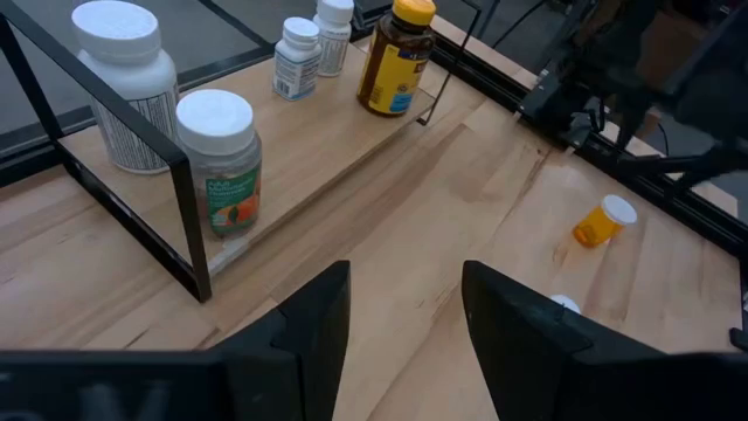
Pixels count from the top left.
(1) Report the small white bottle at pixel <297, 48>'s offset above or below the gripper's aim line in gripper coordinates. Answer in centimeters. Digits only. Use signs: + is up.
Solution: 8.5
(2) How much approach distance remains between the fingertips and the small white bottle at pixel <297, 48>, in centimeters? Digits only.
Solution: 35.9
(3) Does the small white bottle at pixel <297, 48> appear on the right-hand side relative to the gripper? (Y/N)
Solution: N
